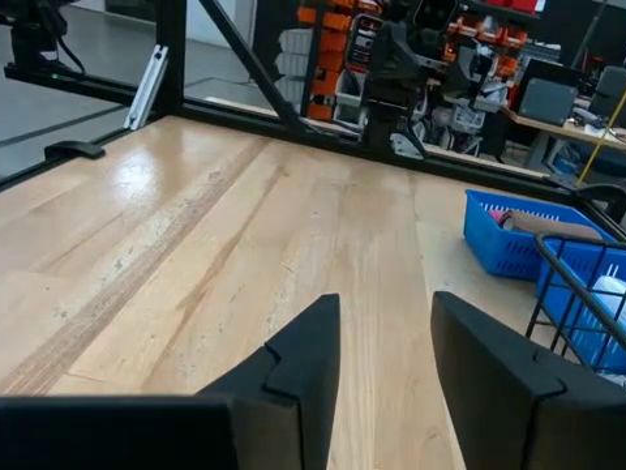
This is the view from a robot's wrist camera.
### I want to know how far pixel (425,172) is from the camera.
1: 72 cm 2: 49 cm 3: 34 cm 4: 104 cm
1

### In this picture, how far from the camera is pixel (324,307)?
1: 5 cm 2: 9 cm
2

### distance from camera to pixel (596,195)?
1: 68 cm 2: 15 cm 3: 32 cm
1

### How far is pixel (459,227) from where the picture was taken?
1: 30 cm 2: 9 cm 3: 54 cm 4: 17 cm
3

### How much distance separates the camera from pixel (609,171)?
1: 315 cm 2: 481 cm
1

### How much distance separates the camera from pixel (181,212)?
1: 11 cm 2: 45 cm 3: 5 cm 4: 22 cm
2

